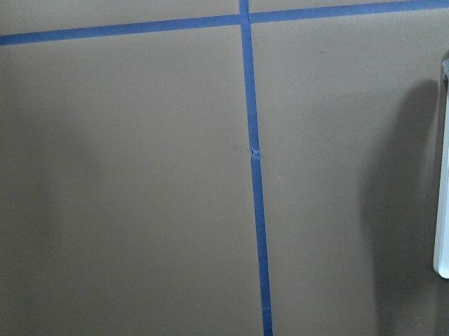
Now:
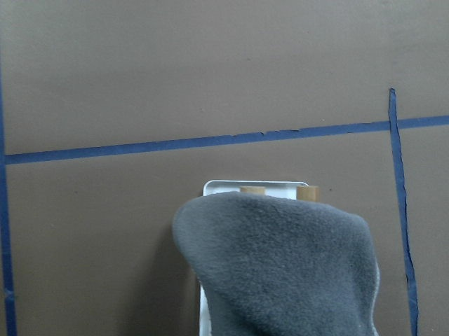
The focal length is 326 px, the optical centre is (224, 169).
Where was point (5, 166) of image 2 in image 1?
[250, 25]
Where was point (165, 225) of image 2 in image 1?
[409, 87]
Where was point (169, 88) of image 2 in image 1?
out of view
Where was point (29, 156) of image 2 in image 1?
[274, 15]
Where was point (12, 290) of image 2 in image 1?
[258, 149]
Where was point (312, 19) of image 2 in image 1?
out of view
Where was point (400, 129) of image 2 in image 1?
out of view
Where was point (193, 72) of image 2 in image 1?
out of view
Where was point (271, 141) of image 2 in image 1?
out of view
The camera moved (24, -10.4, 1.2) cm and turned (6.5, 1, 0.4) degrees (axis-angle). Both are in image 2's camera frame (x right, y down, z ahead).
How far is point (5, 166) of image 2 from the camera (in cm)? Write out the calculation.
Same point in image 1: (250, 25)
Lens distortion: small
Without the rotation = (250, 25) rotated by (-6.5, -1, -0.4) degrees = (242, 67)
Disparity in x = 242 - 5 = 237 px
Pixels from centre = 242 - 224 = 18 px
Depth = (focal length × move right - pixels from centre × move ahead) / disparity = (326 × 24 - 18 × 1.2) / 237 = (7824 - 21.6) / 237 = 7802.4 / 237 = 32.9 cm
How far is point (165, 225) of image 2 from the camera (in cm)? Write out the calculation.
Same point in image 1: (409, 87)
Lens distortion: small
Without the rotation = (409, 87) rotated by (-6.5, -1, -0.4) degrees = (397, 125)
Disparity in x = 397 - 165 = 232 px
Pixels from centre = 397 - 224 = 173 px
Depth = (focal length × move right - pixels from centre × move ahead) / disparity = (326 × 24 - 173 × 1.2) / 232 = (7824 - 207.6) / 232 = 7616.4 / 232 = 32.8 cm
